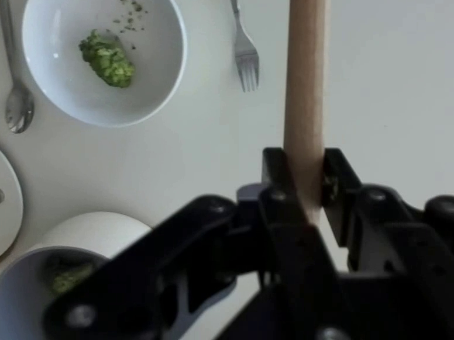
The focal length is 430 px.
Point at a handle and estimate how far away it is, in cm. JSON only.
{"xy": [304, 69], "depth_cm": 15.7}
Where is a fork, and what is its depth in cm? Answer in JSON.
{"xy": [247, 55], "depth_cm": 47.5}
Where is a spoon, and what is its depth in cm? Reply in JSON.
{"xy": [18, 111], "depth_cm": 51.6}
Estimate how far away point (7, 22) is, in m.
0.508
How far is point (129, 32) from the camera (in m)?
0.487
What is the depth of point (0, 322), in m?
0.487
